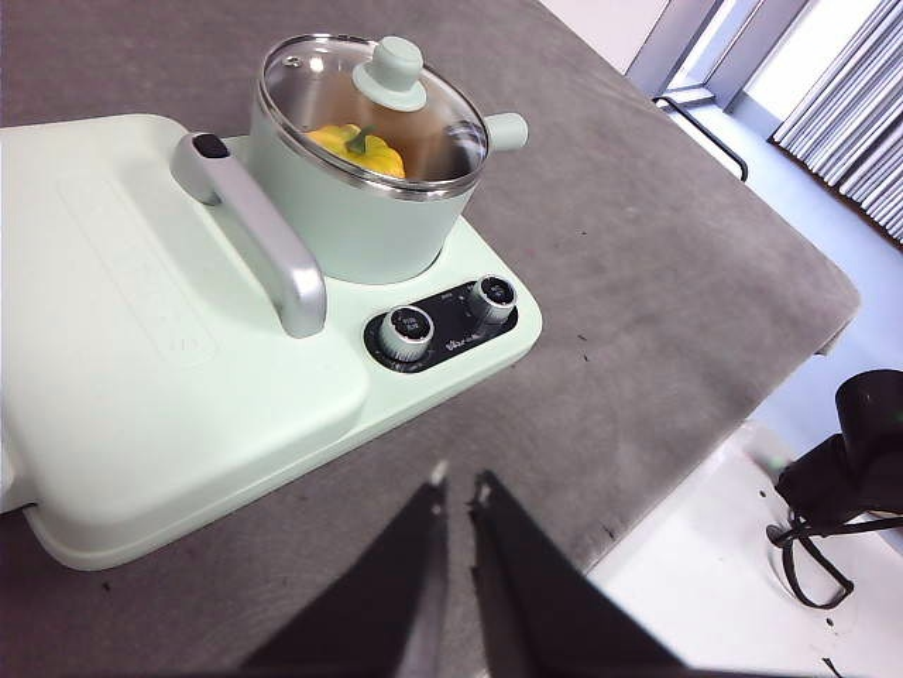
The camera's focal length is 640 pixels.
The actual length of the lid is close to 15.2 cm.
The depth of the lid is 41.1 cm.
